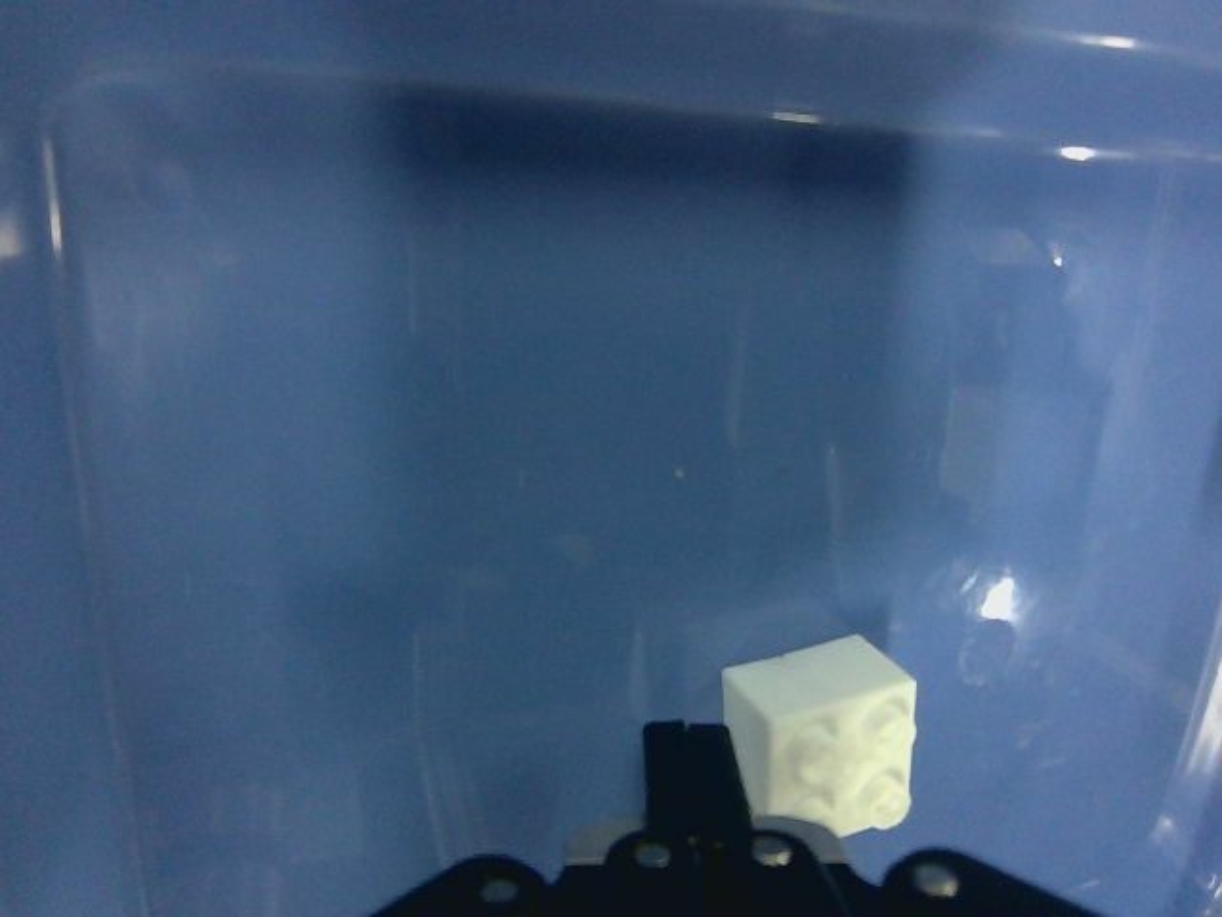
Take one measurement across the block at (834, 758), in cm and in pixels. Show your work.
True size ≈ 3.6 cm
Endpoints: (806, 649), (854, 832)
Size in pixels = √((854 - 806)² + (832 - 649)²) = 189 px
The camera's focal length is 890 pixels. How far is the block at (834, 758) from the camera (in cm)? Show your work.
Distance = focal length × true size / size in pixels = 890 × 3.6 / 189 = 17.0 cm
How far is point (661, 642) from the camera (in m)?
0.170
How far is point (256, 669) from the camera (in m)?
0.145
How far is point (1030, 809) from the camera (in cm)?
22.4
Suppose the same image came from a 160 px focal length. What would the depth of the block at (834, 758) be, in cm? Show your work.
Distance = focal length × true size / size in pixels = 160 × 3.6 / 189 = 3.0 cm
